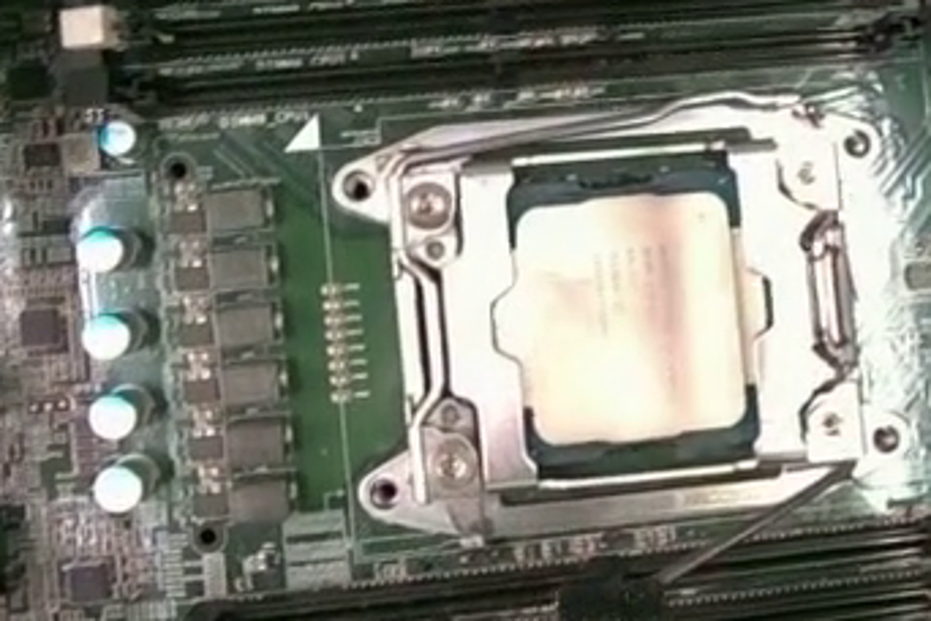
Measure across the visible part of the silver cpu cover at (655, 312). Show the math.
True size ≈ 8.3 cm
Endpoints: (401, 335), (851, 295)
Size in the image = sqrt((851 - 401)^2 + (335 - 295)^2) = 452 px
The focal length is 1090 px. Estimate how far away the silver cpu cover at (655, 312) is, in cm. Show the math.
Depth = focal length * true size / size in the image = 1090 * 8.3 / 452 = 20.0 cm
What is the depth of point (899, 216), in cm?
20.6
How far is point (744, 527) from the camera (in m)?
0.199
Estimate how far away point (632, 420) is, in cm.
19.2
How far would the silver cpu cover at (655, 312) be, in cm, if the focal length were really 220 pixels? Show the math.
Depth = focal length * true size / size in the image = 220 * 8.3 / 452 = 4.0 cm
